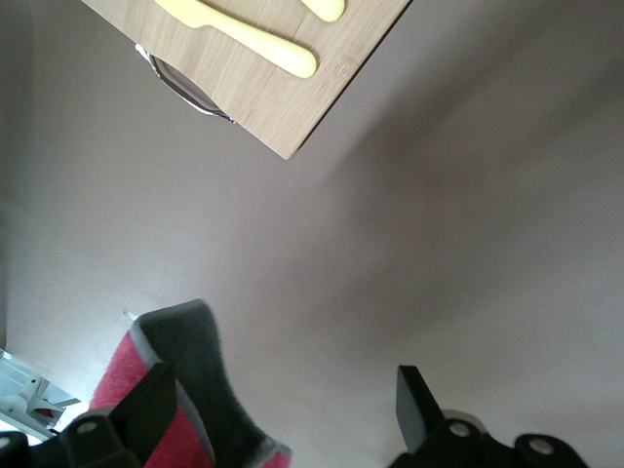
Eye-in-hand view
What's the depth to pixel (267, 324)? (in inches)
22.7
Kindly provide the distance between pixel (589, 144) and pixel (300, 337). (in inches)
16.9
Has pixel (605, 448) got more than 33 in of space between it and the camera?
no
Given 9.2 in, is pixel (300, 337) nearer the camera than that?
no
